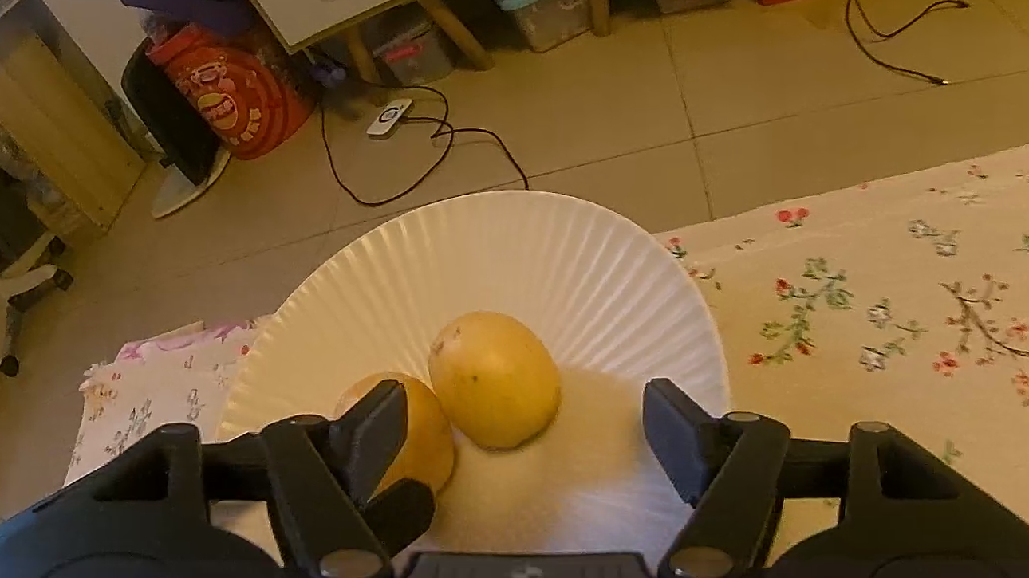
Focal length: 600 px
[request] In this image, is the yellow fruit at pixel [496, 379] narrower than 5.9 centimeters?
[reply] yes
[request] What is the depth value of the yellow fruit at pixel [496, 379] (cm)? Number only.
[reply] 19.8
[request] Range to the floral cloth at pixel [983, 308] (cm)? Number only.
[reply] 17.6
